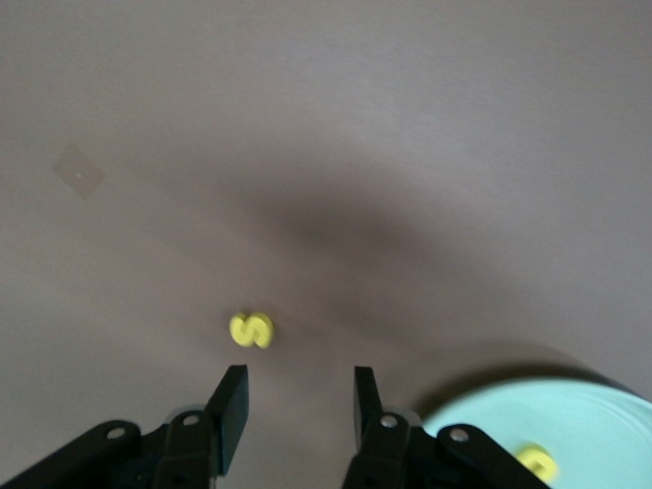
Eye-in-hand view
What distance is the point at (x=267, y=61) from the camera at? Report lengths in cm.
21.8
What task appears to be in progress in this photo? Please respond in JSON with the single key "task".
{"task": "moving small yellow pieces with a gripper"}
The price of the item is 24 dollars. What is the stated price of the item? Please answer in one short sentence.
The stated price of the item is 24 dollars.
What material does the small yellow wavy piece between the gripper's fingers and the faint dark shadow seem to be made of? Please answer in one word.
Plastic
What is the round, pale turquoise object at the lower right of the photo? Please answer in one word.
Plate
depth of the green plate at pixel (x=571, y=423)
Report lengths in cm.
23.7
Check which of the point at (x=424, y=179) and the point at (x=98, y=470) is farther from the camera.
point at (x=424, y=179)
